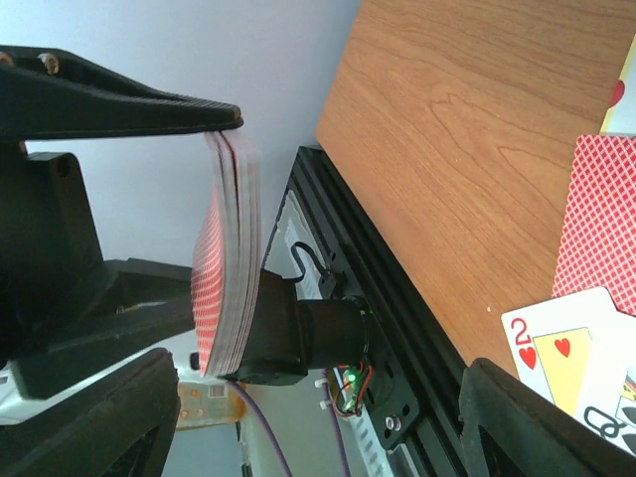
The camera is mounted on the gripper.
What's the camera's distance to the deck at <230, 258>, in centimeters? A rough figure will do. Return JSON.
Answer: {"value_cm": 10}
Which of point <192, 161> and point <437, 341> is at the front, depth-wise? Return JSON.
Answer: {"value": "point <437, 341>"}
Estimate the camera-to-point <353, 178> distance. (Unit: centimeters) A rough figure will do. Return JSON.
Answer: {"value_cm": 41}
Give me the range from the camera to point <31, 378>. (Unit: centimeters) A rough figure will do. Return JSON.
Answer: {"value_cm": 12}
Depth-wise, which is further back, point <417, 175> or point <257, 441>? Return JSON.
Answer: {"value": "point <257, 441>"}
